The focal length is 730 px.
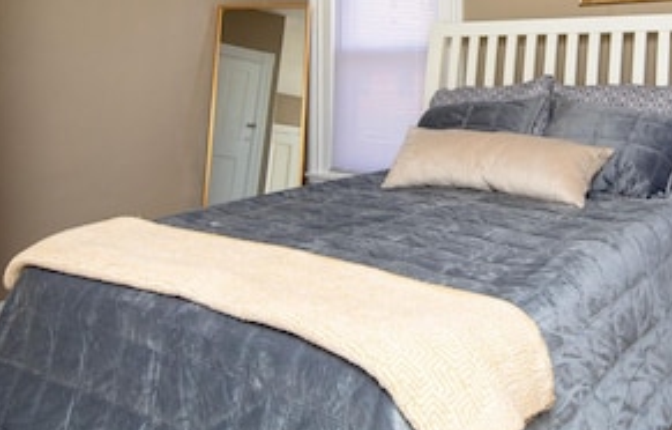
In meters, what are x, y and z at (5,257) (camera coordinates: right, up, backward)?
(-1.46, -0.17, -3.56)

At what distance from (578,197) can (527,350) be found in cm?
120

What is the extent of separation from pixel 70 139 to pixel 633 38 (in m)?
2.71

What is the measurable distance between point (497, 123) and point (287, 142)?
1.69 m

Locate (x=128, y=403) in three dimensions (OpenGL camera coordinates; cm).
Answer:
(-41, -38, -161)

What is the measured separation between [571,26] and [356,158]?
1.53 metres

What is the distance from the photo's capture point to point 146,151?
4.07m

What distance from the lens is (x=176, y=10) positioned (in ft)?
13.3

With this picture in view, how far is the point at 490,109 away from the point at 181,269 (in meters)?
1.71

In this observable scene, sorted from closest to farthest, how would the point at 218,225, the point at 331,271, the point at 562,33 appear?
the point at 331,271, the point at 218,225, the point at 562,33

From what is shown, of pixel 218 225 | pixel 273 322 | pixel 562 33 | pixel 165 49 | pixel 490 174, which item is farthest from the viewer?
pixel 165 49

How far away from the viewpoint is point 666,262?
2045mm

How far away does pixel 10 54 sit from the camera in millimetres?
3419

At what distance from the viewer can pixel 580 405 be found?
1.47 meters

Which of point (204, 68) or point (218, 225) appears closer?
point (218, 225)

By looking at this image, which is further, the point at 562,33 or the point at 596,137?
the point at 562,33

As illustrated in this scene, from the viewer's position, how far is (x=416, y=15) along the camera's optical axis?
3.86 meters

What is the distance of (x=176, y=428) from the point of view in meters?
1.50

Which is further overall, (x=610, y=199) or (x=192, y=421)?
(x=610, y=199)

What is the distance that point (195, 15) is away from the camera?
4.16m

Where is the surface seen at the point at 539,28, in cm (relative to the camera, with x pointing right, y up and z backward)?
(95, 87, -324)

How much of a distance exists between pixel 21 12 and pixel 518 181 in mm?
2386

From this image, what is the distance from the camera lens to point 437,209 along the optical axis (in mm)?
2376
